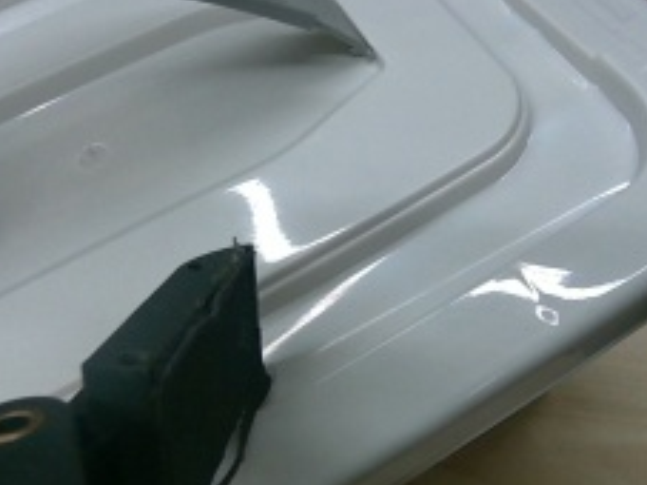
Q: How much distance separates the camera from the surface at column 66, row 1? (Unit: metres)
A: 0.209
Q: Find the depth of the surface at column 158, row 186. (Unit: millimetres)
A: 163
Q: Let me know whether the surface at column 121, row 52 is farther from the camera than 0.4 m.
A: Nope
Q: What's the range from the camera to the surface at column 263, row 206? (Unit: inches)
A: 5.6
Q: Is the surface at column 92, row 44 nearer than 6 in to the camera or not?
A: Nope
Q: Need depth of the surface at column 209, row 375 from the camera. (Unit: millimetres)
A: 79
